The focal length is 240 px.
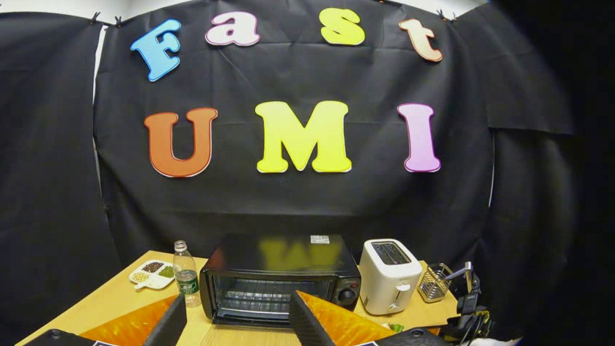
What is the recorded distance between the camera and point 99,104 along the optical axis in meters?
0.684

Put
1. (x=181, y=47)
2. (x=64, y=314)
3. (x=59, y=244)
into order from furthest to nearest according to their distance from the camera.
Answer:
(x=181, y=47) → (x=59, y=244) → (x=64, y=314)

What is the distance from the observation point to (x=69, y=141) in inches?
21.44

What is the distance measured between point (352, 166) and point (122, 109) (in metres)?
0.955

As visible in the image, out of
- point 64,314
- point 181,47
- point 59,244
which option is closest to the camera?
point 64,314

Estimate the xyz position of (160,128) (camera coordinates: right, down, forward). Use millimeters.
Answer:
(-540, -209, 744)

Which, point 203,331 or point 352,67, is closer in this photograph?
point 203,331

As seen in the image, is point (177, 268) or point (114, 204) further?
point (114, 204)

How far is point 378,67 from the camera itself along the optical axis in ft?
2.703

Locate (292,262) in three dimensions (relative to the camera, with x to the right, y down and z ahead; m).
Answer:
(-0.024, 0.201, 0.439)

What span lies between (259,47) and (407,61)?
58.8 cm

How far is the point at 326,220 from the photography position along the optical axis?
0.816 meters

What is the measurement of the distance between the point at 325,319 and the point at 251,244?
44.8cm

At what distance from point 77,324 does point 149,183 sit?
650 mm

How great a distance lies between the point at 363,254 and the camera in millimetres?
593

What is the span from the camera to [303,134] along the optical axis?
80.8cm

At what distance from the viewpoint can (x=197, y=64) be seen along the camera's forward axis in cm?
75.0

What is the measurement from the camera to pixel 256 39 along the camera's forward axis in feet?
2.538

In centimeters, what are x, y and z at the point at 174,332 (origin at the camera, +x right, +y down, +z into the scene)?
(-6.7, 10.1, 8.5)

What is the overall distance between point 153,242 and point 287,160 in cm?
67.2

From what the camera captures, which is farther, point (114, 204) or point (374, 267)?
point (114, 204)

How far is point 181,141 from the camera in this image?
763mm

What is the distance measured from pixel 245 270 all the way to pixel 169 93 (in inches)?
30.98
